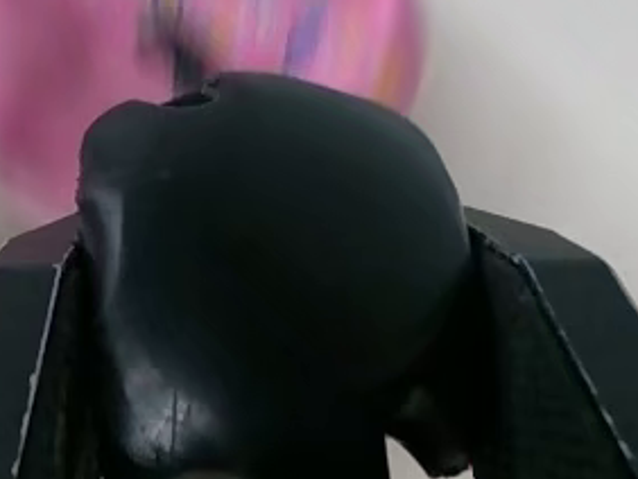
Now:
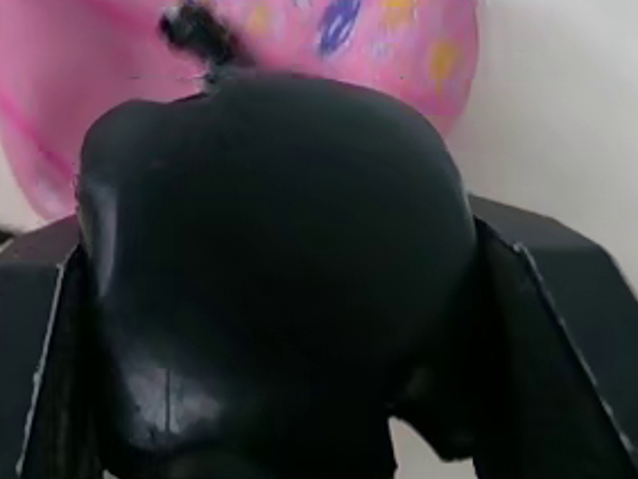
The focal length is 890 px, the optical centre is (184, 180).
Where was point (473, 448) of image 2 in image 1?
on the gripper
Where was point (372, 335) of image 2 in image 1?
on the gripper
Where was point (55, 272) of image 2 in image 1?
on the gripper
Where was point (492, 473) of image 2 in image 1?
on the gripper
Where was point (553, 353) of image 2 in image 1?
on the gripper
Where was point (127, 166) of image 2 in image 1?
on the gripper
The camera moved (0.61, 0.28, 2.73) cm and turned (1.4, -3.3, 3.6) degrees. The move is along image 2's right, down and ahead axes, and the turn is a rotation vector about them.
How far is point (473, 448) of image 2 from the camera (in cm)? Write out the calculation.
In image 1: it moves with the camera, so can't triangulate
Depth ≈ 7.9 cm
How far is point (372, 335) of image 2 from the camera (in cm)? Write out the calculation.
In image 1: it moves with the camera, so can't triangulate
Depth ≈ 7.1 cm
